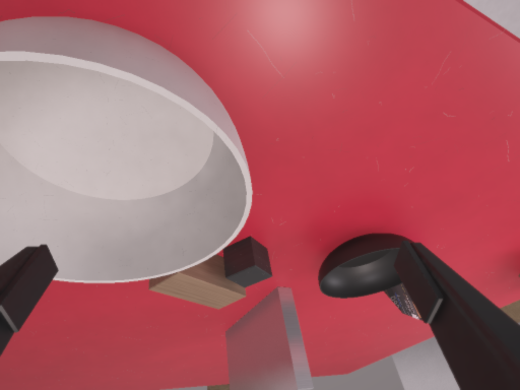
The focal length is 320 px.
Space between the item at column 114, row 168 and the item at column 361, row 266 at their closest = 17 centimeters
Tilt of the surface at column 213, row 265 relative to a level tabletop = 90°
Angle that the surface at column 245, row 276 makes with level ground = 1°
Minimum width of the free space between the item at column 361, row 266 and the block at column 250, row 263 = 6 centimeters
